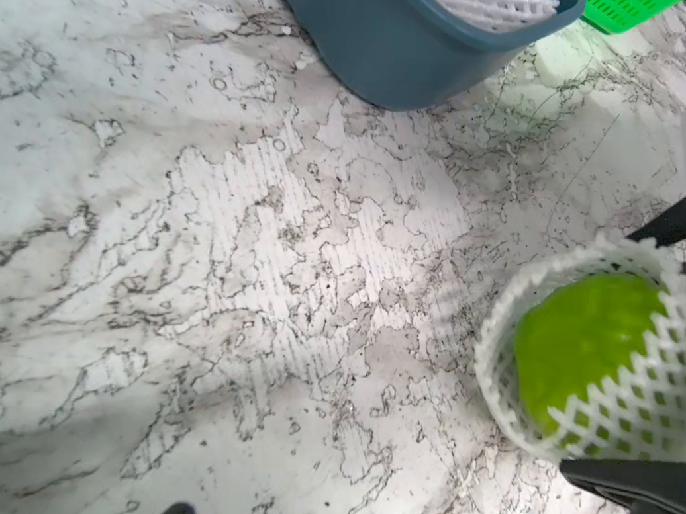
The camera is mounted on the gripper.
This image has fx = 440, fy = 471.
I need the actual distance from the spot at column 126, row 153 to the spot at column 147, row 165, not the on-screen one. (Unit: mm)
7 mm

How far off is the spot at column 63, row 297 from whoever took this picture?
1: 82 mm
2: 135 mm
2

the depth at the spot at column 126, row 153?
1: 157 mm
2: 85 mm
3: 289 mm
1

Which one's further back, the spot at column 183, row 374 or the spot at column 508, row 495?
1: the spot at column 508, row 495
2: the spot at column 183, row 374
1

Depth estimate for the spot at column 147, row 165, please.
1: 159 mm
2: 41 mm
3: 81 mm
1

